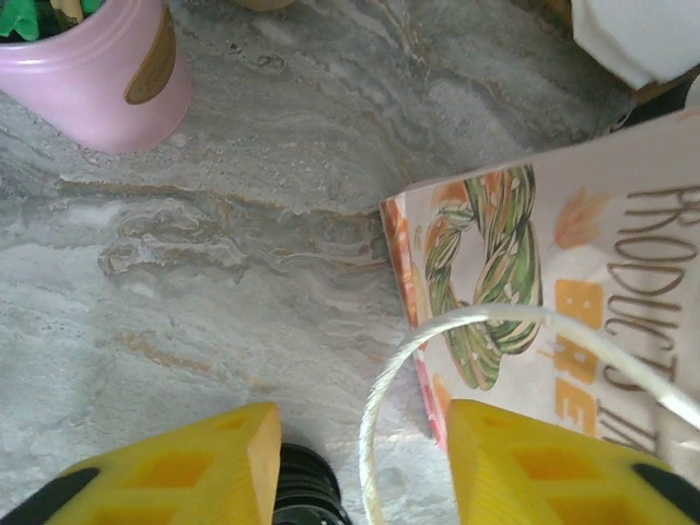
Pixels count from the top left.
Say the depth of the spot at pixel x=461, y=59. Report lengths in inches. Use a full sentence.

Looking through the camera, the spot at pixel x=461, y=59 is about 14.6 in away.

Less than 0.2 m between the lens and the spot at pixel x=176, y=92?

no

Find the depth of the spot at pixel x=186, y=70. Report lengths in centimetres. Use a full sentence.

The distance from the camera to the spot at pixel x=186, y=70 is 30.1 cm.

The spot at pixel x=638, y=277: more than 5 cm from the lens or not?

yes

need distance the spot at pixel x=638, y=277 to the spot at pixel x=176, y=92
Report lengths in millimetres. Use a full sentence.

The distance separating the spot at pixel x=638, y=277 and the spot at pixel x=176, y=92 is roughly 285 mm.

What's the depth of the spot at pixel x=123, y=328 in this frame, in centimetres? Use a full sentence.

The depth of the spot at pixel x=123, y=328 is 31.5 cm.

